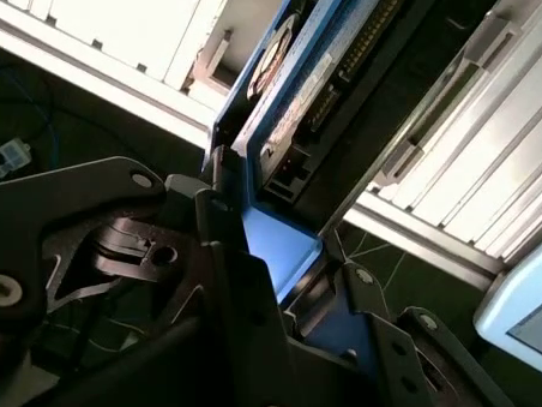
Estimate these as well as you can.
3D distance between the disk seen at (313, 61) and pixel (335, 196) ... 4 centimeters.
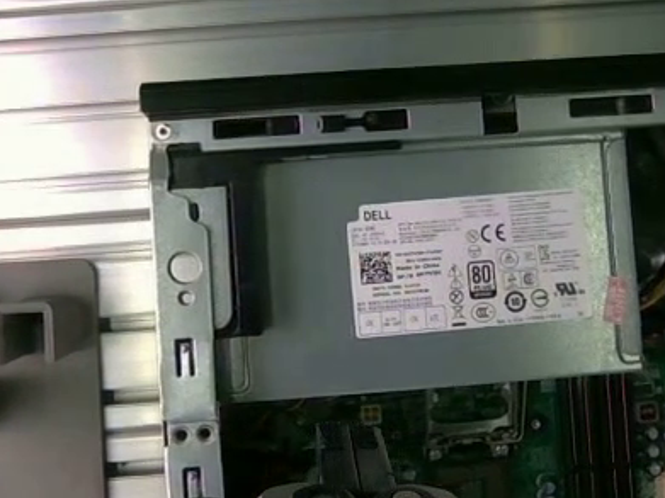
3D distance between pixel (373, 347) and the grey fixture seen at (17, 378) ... 24 centimeters.
